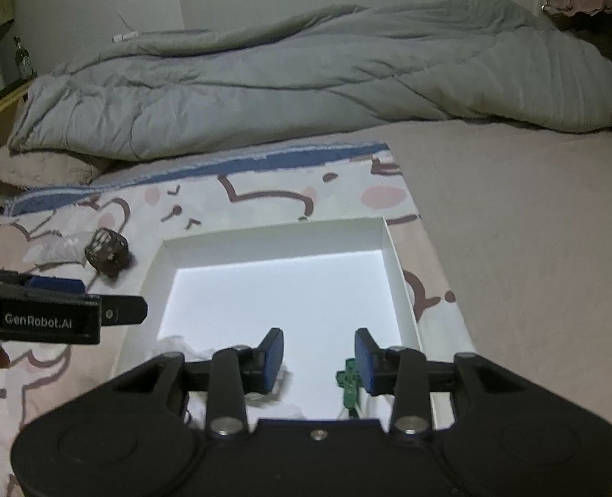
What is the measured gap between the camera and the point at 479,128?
60.6 cm

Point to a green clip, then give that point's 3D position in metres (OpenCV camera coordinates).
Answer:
(349, 381), at (0.035, 0.109, 0.243)

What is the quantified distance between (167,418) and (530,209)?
52.4 cm

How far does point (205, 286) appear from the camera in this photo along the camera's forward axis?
0.361m

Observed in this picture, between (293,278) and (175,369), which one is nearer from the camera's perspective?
(175,369)

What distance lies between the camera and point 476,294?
0.316 metres

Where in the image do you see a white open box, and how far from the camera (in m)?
[394, 260], 0.303 m

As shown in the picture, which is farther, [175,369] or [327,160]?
[327,160]

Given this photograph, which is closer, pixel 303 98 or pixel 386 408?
pixel 386 408

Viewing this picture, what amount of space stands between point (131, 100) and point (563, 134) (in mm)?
1097

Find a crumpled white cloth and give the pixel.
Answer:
(179, 344)

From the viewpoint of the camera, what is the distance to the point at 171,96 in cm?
64.4

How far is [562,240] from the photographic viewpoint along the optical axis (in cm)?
34.8

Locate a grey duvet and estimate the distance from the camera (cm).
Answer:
(315, 73), 60.1 cm

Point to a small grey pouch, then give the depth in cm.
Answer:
(58, 249), 42.8 cm

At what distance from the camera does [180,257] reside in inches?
14.79

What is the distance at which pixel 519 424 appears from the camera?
0.046 m

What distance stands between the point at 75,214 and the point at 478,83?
0.905m

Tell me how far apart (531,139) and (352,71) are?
43.9 cm

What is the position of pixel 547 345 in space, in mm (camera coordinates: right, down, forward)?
(254, 102, 251)

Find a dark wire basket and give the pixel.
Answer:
[107,253]

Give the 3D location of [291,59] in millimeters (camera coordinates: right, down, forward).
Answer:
(-36, -425, 619)

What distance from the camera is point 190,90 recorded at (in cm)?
64.4
